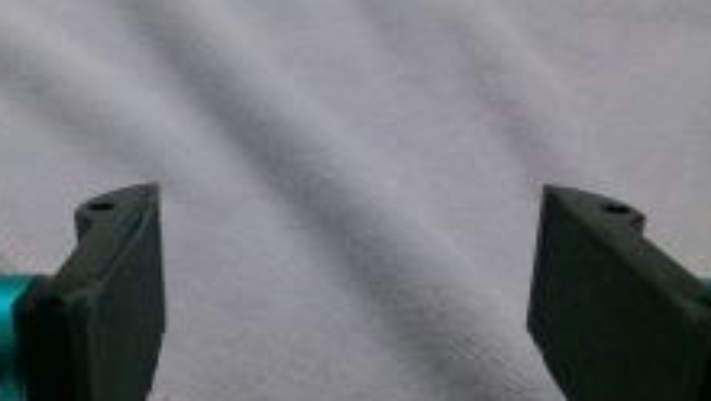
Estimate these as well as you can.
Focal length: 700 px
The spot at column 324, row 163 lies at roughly 17.1 centimeters from the camera.
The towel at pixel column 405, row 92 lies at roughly 18.8 centimeters from the camera.
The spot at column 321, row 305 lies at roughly 15.0 centimeters from the camera.
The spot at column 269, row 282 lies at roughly 15.2 centimeters from the camera.
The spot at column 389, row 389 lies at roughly 14.0 centimeters from the camera.
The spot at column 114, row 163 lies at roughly 16.8 centimeters from the camera.
